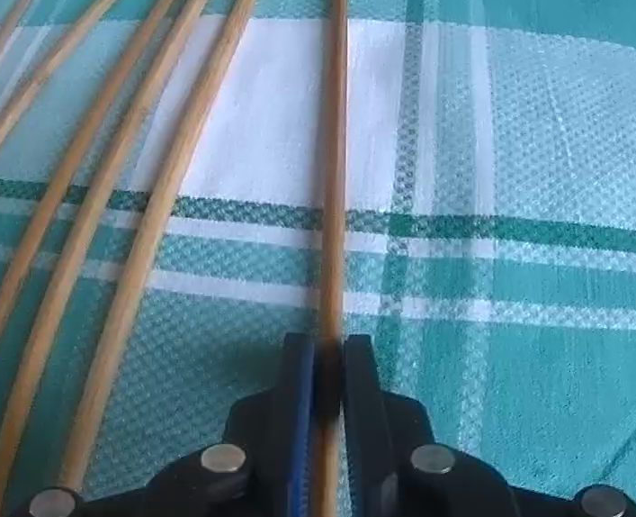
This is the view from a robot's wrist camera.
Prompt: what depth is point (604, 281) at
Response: Its depth is about 13.1 cm.

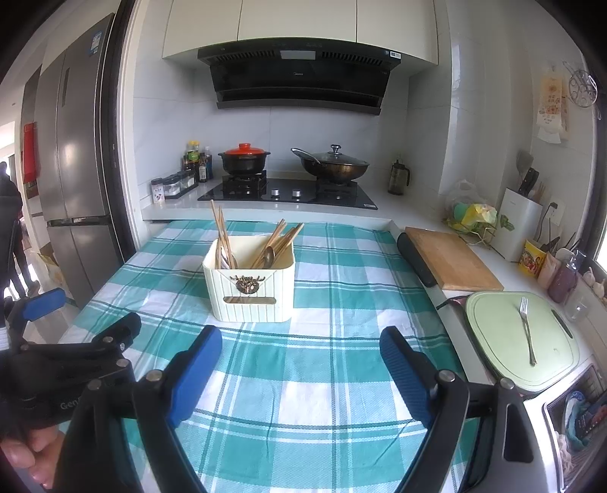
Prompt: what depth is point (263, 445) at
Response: Its depth is about 23.7 cm.

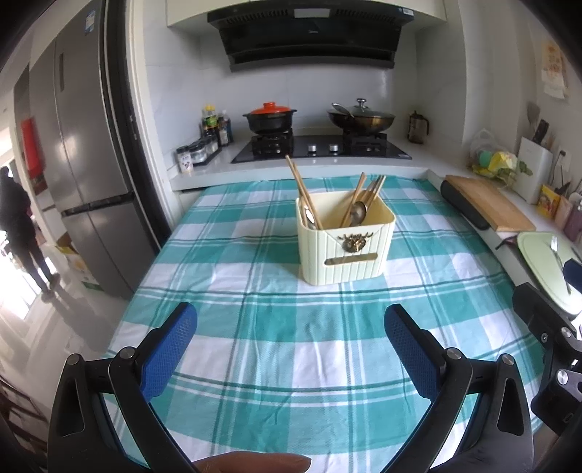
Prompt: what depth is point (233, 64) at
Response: Its depth is about 87.7 cm.

